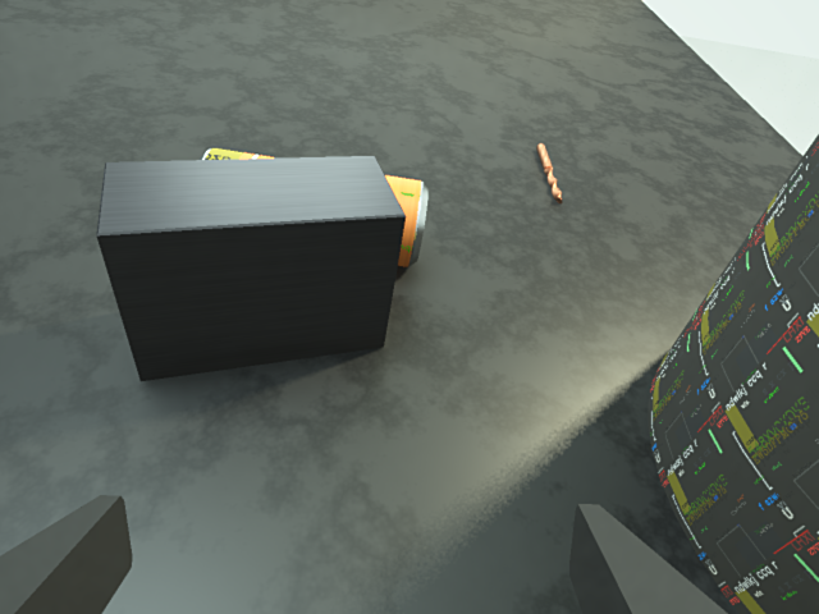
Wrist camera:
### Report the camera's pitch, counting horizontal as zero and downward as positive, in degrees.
43

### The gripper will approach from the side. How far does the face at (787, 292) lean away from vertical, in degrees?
0

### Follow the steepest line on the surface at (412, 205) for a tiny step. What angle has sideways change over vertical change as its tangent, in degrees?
58

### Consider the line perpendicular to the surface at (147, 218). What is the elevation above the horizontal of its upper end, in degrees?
90

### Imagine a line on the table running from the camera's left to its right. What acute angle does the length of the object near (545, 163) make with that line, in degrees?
90

